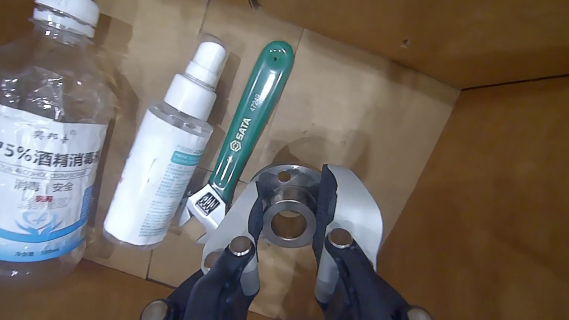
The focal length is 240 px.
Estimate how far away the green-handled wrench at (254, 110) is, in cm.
16.3
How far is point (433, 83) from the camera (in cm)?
15.2
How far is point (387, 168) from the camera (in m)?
0.169
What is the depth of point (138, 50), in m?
0.153
